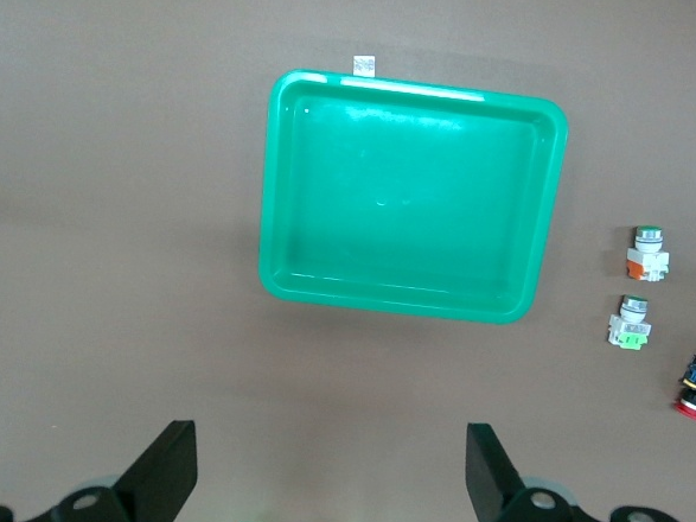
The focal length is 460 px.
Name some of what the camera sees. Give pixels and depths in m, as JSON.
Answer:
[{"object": "green tray", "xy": [268, 267], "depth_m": 0.546}, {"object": "green-capped buttons", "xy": [629, 323], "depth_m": 0.554}]

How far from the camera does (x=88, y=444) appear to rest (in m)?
0.651

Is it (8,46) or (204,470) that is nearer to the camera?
(8,46)

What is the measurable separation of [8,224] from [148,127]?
0.220m

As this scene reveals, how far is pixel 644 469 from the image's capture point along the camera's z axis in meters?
0.627

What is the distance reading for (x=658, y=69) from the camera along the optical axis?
1.639ft

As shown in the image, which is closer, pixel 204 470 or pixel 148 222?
pixel 148 222

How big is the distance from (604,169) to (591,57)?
0.126 m

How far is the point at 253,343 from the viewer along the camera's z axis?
0.603 metres

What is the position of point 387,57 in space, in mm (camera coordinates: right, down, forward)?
(44, -227, 510)

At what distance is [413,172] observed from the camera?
541 mm

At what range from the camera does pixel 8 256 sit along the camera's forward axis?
1.924 ft

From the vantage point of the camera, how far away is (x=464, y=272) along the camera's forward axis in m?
0.570

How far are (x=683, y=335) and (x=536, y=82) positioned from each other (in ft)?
1.239

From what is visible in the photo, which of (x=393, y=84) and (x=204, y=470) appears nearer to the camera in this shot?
(x=393, y=84)

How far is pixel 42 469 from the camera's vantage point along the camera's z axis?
0.665 meters

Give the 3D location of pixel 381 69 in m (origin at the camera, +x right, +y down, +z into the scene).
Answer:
(0.037, -0.215, 0.513)

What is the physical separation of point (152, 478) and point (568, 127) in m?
0.520
